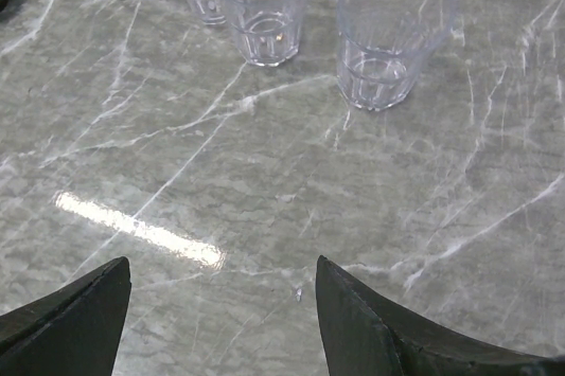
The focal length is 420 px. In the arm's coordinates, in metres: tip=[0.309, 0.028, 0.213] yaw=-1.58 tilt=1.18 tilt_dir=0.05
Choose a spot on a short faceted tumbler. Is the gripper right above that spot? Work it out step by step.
Short faceted tumbler: pixel (394, 7)
Going straight down, the gripper lands at: (267, 313)
Error right in the picture ≈ 0.132 m
Error up in the picture ≈ 0.290 m
Picture right, in the arm's axes = (cos(yaw), sin(yaw)) = (cos(-1.58), sin(-1.58)) = (-0.009, -1.000)
Picture up, in the arm's axes = (-sin(yaw), cos(yaw)) = (1.000, -0.009)
Move = error right × picture right + error up × picture up = 0.132 × (-0.009, -1.000) + 0.290 × (1.000, -0.009) = (0.289, -0.135) m
Target = tip + move = (0.309, 0.028) + (0.289, -0.135) = (0.598, -0.107) m
Distance to move = √(0.289² + (-0.135)²) = 0.319 m
Lined up (within 0.02 m)? 0.319 ≥ 0.02, so no
